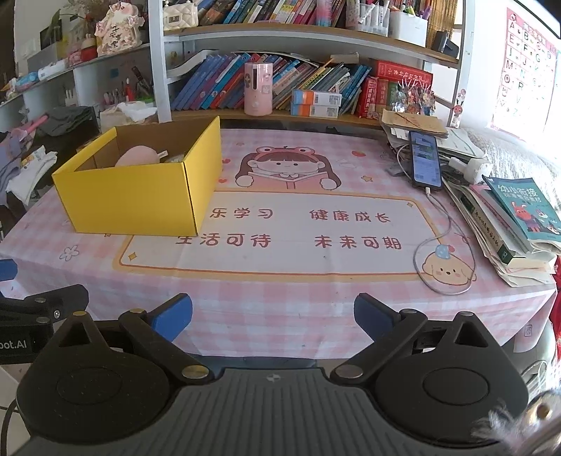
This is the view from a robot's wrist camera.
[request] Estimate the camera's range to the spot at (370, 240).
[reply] roughly 0.371 m
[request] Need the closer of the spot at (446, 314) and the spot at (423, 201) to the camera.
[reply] the spot at (446, 314)
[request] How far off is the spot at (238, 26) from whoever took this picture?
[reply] roughly 0.569 m
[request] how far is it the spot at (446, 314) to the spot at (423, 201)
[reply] roughly 0.256 m
